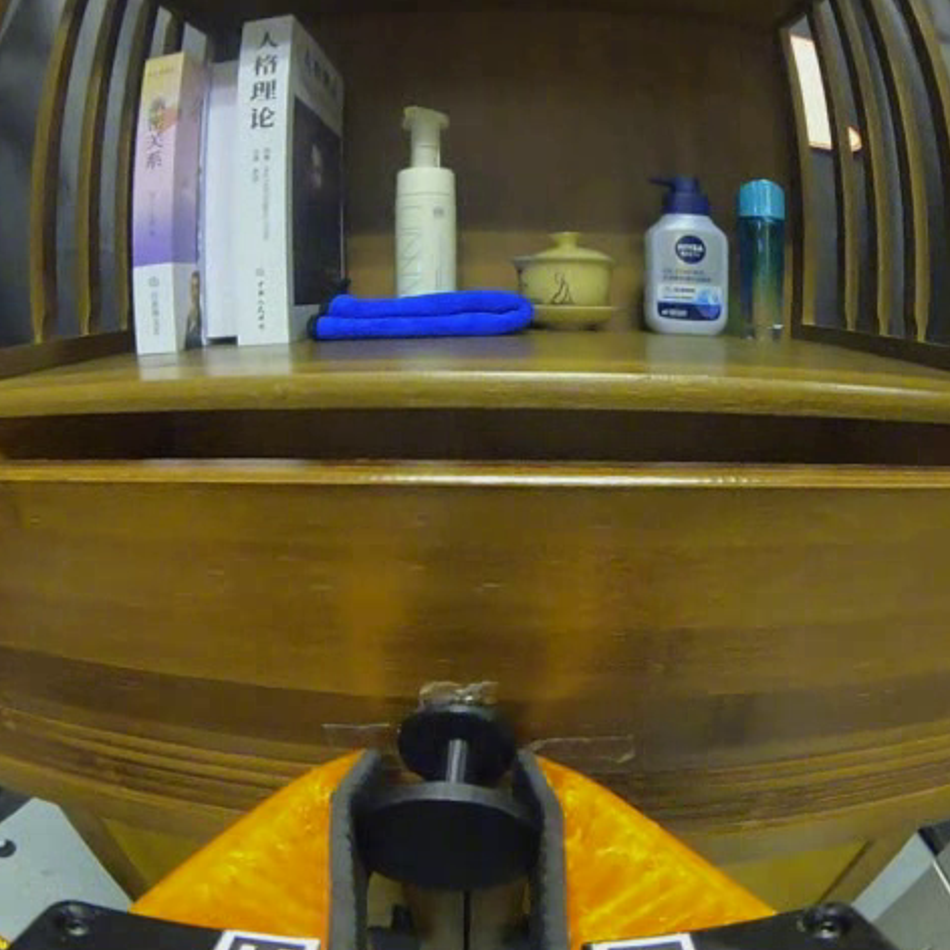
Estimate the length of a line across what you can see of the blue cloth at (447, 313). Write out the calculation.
Real span ~ 13.3 cm
Opposite edges: (319, 318), (530, 311)
Span in the image = sqrt((530 - 319)**2 + (318 - 311)**2) = 211 px
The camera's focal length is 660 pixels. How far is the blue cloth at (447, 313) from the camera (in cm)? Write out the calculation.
Distance from the camera = focal length * real span / span in the image = 660 * 13.3 / 211 = 41.6 cm
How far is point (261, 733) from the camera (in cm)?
15.1
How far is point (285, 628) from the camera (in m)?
0.141
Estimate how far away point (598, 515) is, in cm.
12.7
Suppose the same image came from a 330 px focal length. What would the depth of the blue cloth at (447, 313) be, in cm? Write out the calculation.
Distance from the camera = focal length * real span / span in the image = 330 * 13.3 / 211 = 20.8 cm
